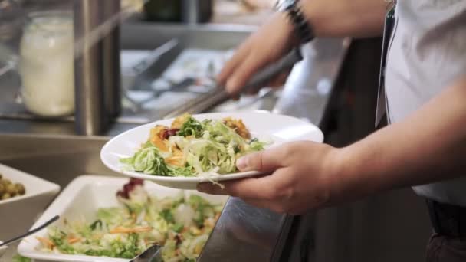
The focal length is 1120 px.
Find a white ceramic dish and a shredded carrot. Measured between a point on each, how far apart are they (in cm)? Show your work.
White ceramic dish: pixel (252, 122), depth ≈ 141.0 cm
Shredded carrot: pixel (130, 230), depth ≈ 144.9 cm
Gap across the image ≈ 21.0 cm
Depth gap = 144.9 - 141.0 = 3.9 cm
Straight-line distance = sqrt(gap across the image^2 + depth gap^2) = sqrt(21.0^2 + 3.9^2) = 21.4 cm
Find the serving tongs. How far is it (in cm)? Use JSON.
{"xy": [251, 83], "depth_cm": 162.6}
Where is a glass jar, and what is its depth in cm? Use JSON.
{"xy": [47, 63], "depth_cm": 161.5}
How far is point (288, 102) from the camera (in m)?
1.76
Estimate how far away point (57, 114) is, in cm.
165.5
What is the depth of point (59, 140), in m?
1.60
